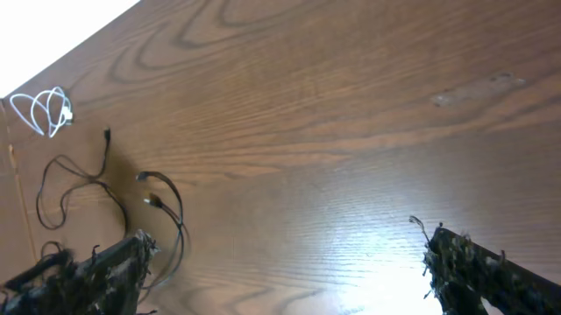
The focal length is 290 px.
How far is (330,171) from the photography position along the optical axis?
0.377 meters

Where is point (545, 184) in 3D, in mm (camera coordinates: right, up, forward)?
(262, -28, 276)

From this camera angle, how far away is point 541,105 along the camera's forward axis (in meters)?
0.271

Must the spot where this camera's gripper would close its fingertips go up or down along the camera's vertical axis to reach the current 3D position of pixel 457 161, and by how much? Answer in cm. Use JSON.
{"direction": "up", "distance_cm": 2.9}

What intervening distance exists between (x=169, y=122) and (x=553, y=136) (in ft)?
1.690

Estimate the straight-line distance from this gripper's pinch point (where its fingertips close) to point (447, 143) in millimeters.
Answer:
290

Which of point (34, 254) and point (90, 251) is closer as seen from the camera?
point (90, 251)

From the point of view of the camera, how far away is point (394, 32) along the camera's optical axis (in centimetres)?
32.4

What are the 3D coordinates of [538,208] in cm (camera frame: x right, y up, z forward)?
(26.0, -5.3, 28.1)

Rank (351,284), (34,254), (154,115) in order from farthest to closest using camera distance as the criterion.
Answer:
(34,254), (154,115), (351,284)

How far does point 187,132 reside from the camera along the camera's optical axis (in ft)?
1.604

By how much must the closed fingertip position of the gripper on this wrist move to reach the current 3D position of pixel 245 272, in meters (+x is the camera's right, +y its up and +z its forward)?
(-0.052, -0.155, 0.368)

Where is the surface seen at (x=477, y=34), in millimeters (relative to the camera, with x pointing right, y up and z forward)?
(204, 125, 288)

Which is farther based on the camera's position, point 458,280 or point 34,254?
point 34,254

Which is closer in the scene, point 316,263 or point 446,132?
point 446,132

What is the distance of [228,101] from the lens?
441 millimetres

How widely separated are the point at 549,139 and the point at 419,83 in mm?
130

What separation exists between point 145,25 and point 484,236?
0.596 m

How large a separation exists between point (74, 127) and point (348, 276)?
2.180 ft

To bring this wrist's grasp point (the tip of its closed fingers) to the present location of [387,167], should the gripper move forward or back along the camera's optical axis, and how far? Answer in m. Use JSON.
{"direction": "forward", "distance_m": 0.248}

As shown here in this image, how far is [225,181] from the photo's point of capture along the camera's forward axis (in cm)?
46.0

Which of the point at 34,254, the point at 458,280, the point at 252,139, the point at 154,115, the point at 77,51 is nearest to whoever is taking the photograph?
the point at 458,280

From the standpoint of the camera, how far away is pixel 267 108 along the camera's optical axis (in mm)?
410

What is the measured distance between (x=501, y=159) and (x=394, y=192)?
11.1 cm

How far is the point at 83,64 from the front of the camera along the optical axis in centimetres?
60.7

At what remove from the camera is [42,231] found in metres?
0.781

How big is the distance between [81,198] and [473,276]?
31.13 inches
